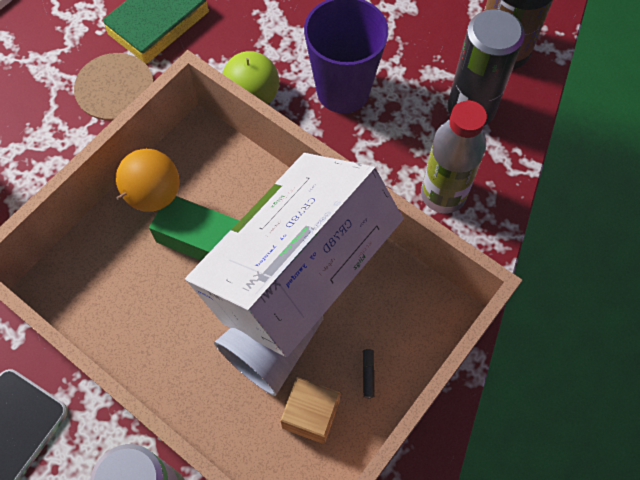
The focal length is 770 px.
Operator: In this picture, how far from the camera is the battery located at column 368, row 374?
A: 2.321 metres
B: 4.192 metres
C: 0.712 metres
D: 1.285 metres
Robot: C: 0.712 metres
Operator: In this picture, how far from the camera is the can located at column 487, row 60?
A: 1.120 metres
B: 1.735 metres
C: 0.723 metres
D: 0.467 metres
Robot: C: 0.723 metres
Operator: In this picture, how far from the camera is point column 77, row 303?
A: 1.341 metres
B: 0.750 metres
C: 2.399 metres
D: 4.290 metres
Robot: B: 0.750 metres
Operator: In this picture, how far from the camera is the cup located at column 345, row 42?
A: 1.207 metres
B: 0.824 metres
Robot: B: 0.824 metres
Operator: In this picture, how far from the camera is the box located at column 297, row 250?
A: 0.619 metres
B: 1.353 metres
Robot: A: 0.619 metres
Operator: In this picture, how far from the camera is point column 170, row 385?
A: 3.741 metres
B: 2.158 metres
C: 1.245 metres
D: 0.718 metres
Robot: D: 0.718 metres
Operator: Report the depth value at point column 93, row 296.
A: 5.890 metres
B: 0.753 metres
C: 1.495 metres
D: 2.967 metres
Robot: B: 0.753 metres
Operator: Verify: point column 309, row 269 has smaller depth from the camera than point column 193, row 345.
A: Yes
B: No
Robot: A: Yes
